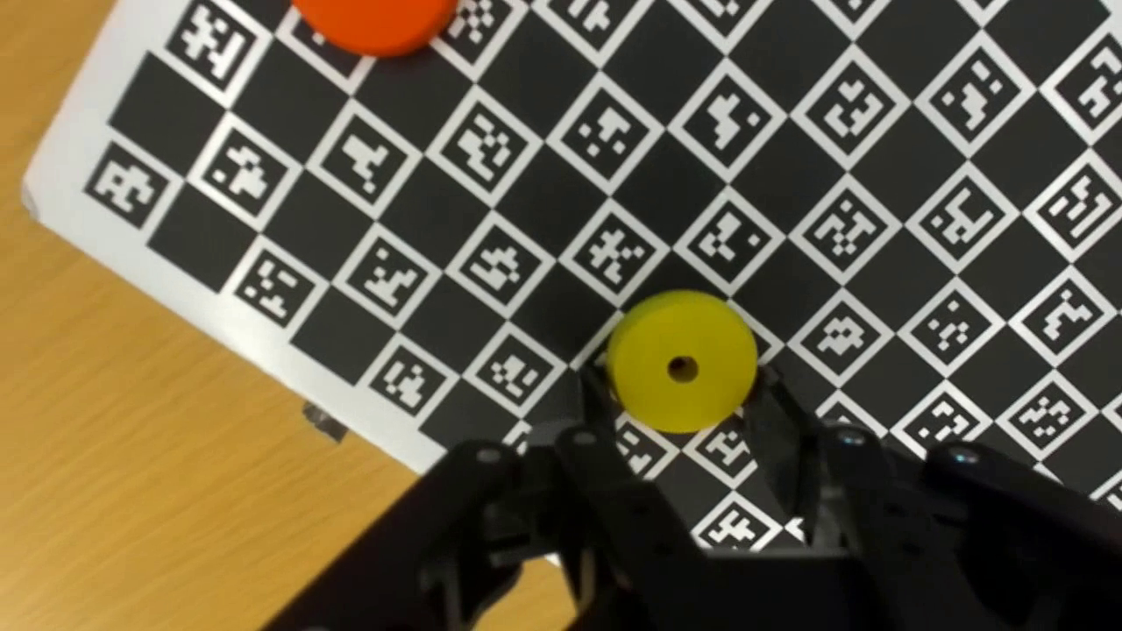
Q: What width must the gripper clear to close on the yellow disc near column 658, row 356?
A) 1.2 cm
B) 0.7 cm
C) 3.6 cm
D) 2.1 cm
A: C
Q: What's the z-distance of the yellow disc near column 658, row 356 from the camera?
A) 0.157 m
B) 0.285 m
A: A
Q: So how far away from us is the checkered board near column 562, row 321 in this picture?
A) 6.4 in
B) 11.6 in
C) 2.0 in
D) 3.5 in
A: A
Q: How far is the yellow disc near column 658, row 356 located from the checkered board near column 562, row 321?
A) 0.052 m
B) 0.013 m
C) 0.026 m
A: C
